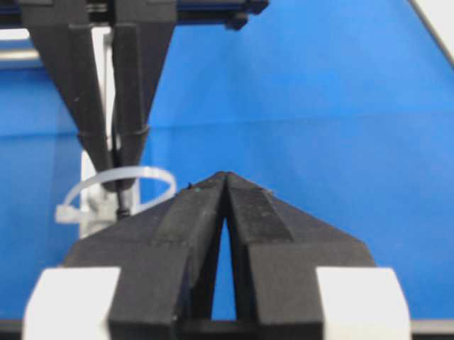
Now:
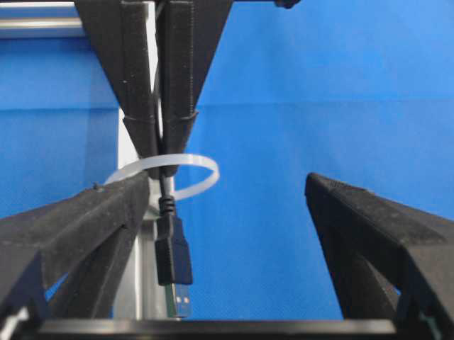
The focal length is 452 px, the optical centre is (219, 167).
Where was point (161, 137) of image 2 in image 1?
[117, 152]
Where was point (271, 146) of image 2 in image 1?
[232, 162]
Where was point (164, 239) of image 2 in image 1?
hidden
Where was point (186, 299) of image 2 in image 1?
hidden
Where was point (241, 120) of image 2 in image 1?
[203, 139]
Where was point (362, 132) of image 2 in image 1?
[319, 146]
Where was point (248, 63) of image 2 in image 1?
[210, 86]
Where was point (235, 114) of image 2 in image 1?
[197, 134]
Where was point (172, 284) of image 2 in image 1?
hidden
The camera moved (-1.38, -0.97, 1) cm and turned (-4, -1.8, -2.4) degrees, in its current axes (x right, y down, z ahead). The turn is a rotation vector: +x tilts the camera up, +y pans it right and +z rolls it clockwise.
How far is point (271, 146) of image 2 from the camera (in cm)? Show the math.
Match in image 1: (232, 162)
Lens distortion: small
With the camera's turn undone = (232, 162) rotated by (4, 1.8, 2.4) degrees = (247, 131)
Disparity in x = 247 - 271 = -24 px
Pixels from centre = 247 - 219 = 28 px
Depth = (focal length · move right - pixels from centre · move ahead) / disparity = (452 · (-1.38) - 28 · 1) / (-24) = (-623.76 - 28) / (-24) = -651.76 / (-24) = 27.2 cm
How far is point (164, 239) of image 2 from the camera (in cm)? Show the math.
Match in image 1: hidden, so can't triangulate
Depth ≈ 16.5 cm
